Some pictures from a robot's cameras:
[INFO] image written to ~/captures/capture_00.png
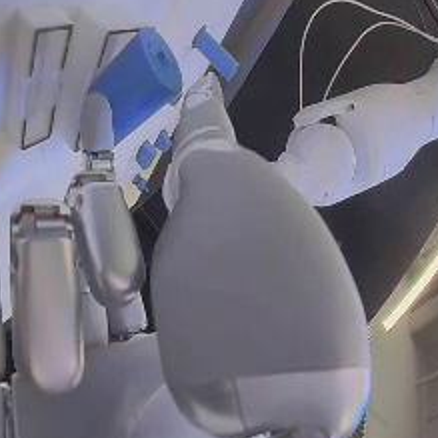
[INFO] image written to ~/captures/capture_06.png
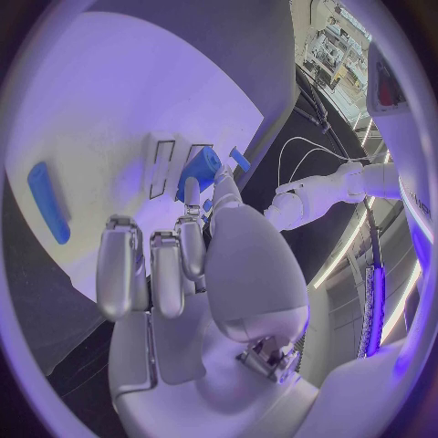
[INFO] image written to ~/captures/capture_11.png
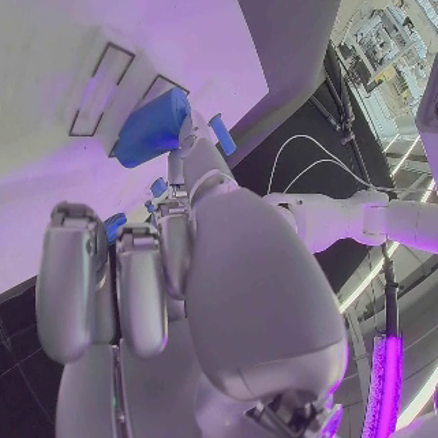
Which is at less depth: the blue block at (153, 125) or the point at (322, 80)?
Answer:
The blue block at (153, 125).
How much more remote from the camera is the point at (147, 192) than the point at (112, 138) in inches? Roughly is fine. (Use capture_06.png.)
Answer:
2 inches.
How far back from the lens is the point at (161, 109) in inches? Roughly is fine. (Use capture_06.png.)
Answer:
3 inches.
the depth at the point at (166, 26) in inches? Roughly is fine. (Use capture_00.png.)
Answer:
7 inches.
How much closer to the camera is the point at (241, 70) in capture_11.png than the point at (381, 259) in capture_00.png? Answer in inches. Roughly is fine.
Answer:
33 inches.
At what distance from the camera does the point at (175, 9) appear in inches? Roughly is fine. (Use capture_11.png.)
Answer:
3 inches.
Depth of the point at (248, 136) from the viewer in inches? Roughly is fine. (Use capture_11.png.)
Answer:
18 inches.
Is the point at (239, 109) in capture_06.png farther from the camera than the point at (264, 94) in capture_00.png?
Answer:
No.
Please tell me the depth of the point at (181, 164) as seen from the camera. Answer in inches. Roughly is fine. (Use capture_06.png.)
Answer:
5 inches.
